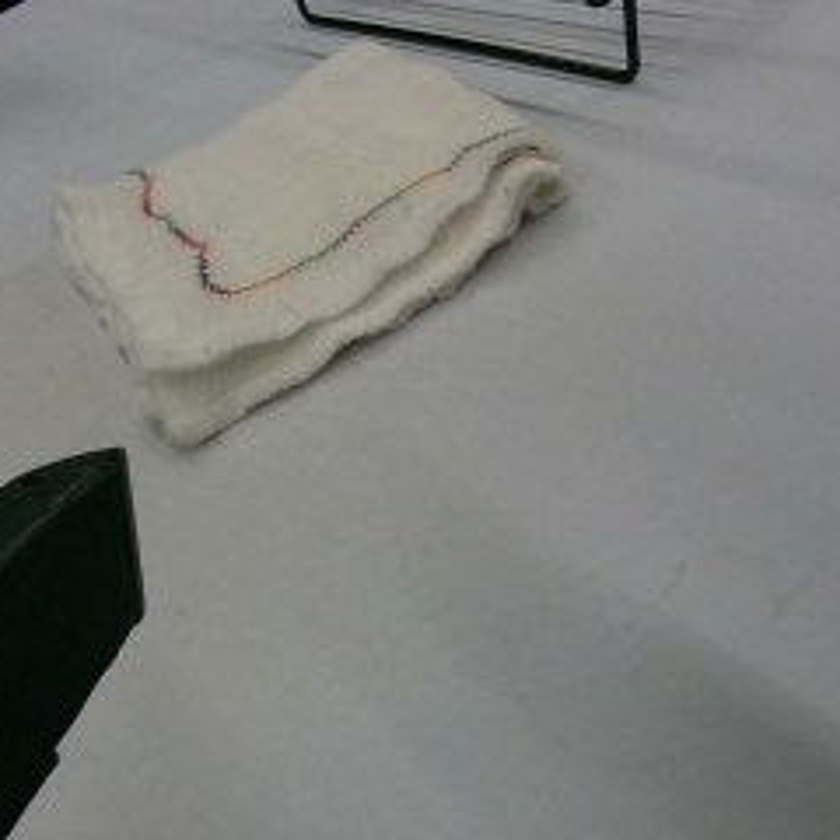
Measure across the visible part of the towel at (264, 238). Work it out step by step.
True size ≈ 14.2 cm
Edge pixels: (107, 329), (499, 104)
Size in the image = sqrt((499 - 107)^2 + (329 - 104)^2) = 452 px
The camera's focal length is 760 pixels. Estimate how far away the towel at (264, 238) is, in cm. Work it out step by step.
Distance = focal length * true size / size in the image = 760 * 14.2 / 452 = 23.9 cm
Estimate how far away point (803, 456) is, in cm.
15.7
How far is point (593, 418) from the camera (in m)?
0.18
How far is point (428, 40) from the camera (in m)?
0.33
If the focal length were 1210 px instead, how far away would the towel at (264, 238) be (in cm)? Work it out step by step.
Distance = focal length * true size / size in the image = 1210 * 14.2 / 452 = 38.0 cm
